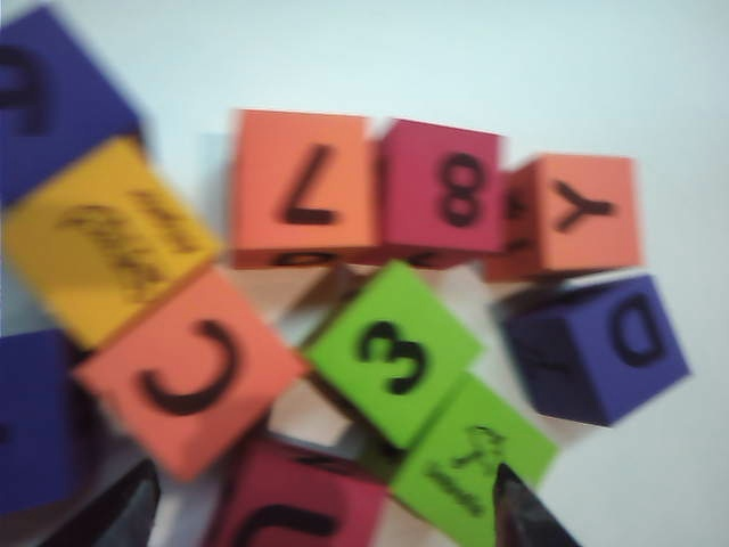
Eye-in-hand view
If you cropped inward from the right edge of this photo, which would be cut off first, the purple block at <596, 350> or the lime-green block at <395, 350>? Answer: the purple block
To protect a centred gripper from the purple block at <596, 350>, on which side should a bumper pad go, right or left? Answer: right
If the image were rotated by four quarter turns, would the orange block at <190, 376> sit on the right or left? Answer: left
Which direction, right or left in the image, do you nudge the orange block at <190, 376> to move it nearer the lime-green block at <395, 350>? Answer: right
